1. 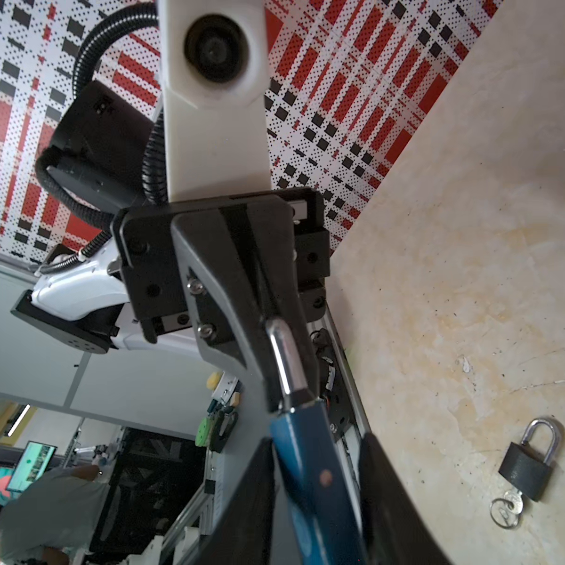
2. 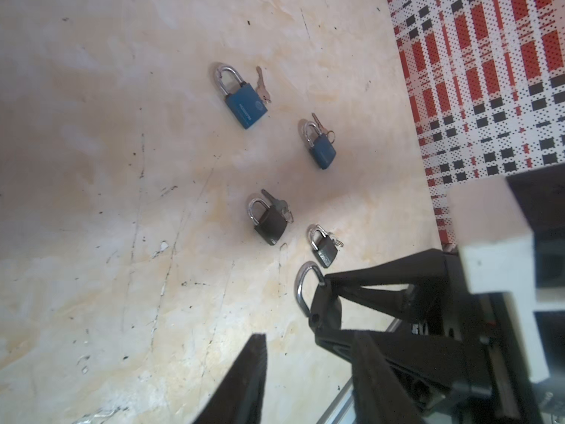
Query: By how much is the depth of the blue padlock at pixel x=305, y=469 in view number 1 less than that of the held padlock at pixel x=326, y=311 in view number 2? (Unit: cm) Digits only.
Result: 8.5
